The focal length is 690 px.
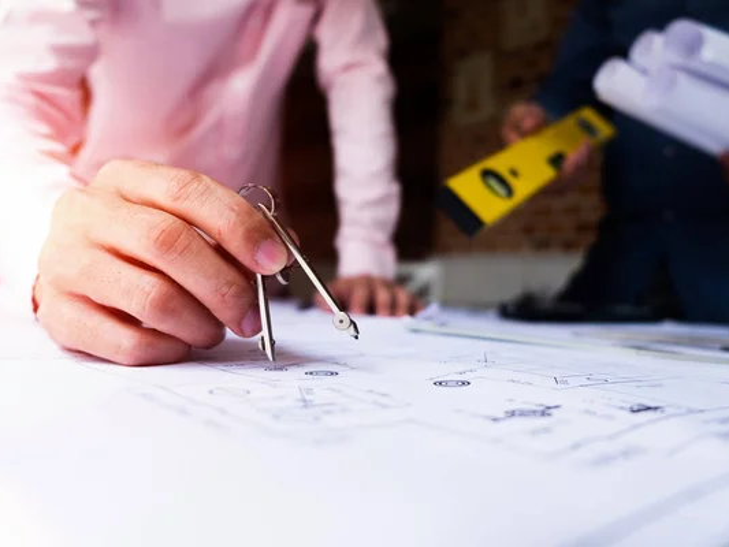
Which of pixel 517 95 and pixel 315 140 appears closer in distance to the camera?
pixel 517 95

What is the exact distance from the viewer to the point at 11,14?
58cm

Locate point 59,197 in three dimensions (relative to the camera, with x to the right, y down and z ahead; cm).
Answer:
(-21, -5, 48)

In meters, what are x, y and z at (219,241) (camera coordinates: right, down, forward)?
(-0.08, -0.02, 0.39)

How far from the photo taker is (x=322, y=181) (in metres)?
4.40

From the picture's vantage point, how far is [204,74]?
2.81 ft

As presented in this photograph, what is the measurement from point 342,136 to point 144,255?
657 mm

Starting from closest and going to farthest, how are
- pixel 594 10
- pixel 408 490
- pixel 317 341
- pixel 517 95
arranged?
pixel 408 490 → pixel 317 341 → pixel 594 10 → pixel 517 95

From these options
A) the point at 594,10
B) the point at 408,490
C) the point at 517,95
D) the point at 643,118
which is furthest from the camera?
the point at 517,95

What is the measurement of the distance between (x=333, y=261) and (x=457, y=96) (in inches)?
57.3

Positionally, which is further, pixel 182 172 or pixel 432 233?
pixel 432 233

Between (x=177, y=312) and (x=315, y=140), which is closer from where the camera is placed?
(x=177, y=312)

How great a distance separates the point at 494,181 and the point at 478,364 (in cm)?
38

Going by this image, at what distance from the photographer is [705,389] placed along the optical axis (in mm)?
383

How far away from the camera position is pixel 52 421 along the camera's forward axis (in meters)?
0.27

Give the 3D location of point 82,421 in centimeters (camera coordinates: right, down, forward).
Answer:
(-11, 6, 27)

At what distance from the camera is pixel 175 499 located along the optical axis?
200 mm

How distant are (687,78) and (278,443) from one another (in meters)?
0.63

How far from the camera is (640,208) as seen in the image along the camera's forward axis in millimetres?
1087

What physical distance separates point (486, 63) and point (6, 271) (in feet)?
8.94

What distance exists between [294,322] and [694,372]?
37 centimetres

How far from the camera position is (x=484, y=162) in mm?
796

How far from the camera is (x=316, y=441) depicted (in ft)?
0.81
